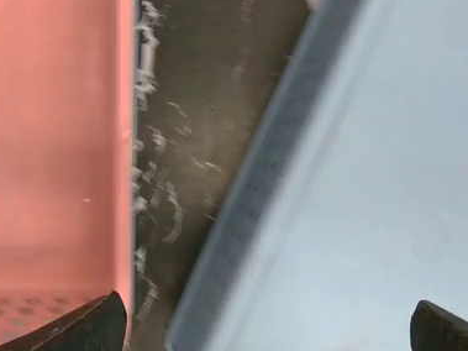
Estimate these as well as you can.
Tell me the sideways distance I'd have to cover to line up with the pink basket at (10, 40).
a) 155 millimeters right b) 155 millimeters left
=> b) 155 millimeters left
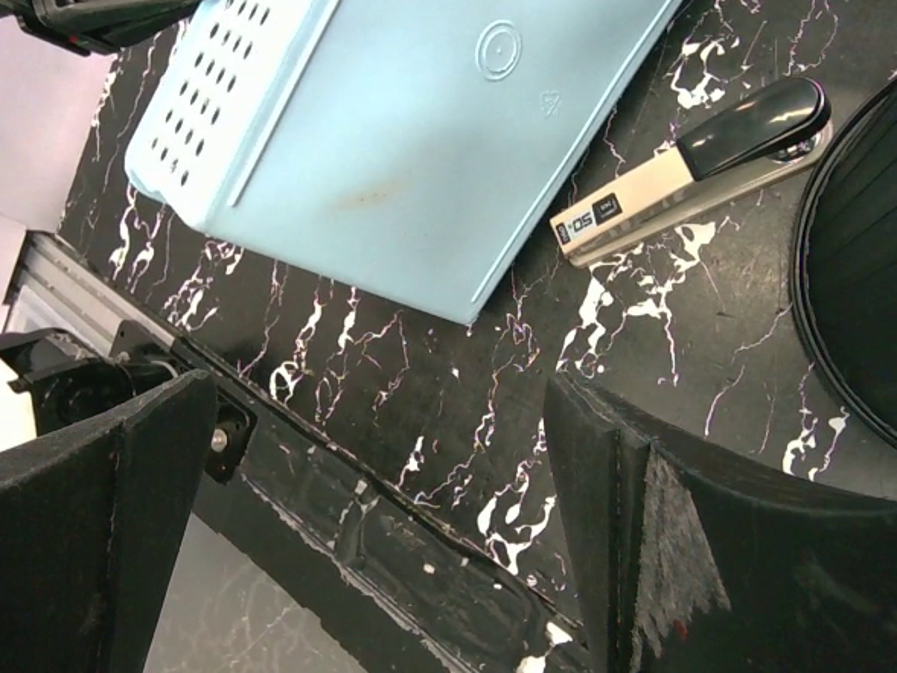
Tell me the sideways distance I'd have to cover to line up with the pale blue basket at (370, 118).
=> 6 millimeters left
